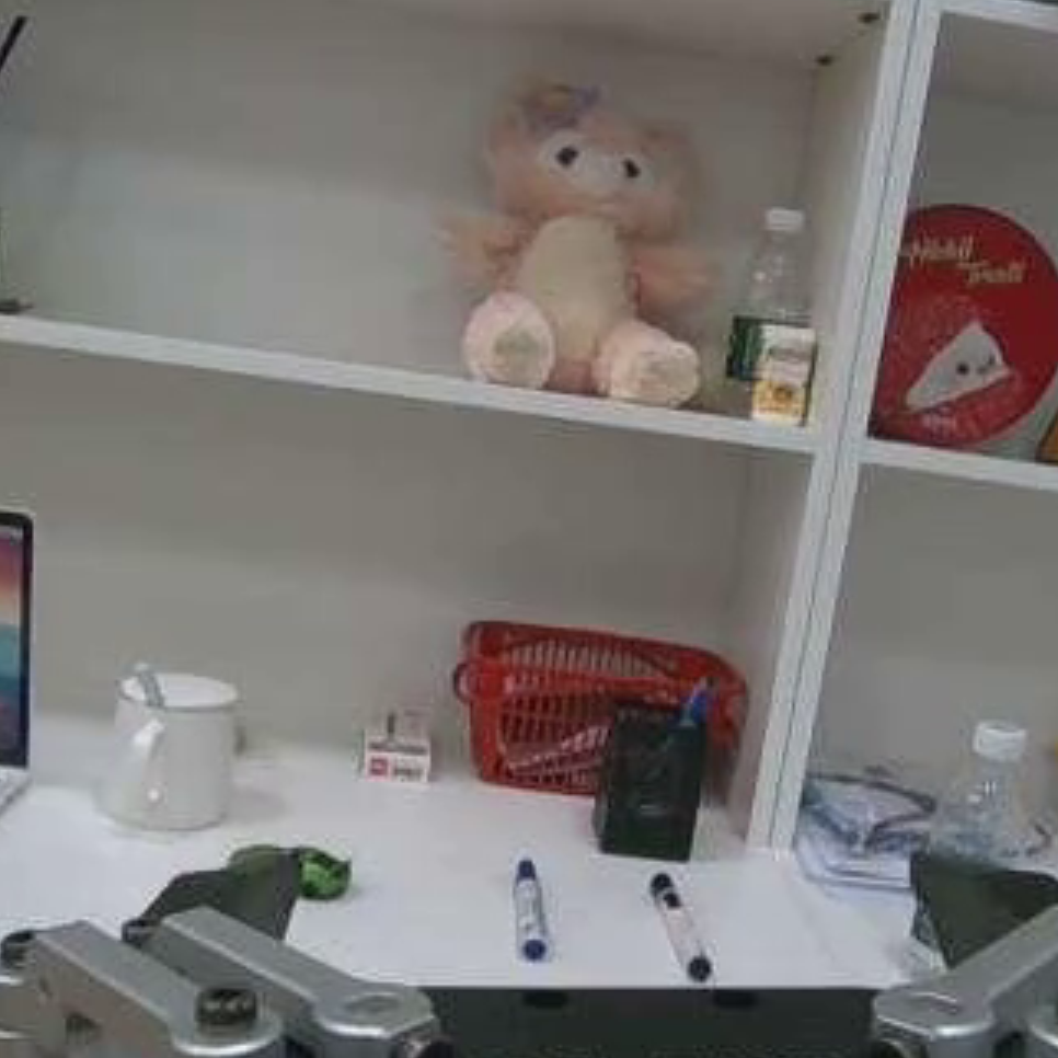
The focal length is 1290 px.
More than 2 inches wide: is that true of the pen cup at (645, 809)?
yep
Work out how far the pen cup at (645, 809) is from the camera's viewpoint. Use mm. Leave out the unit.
1000
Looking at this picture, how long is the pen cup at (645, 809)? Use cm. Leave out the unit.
11.7
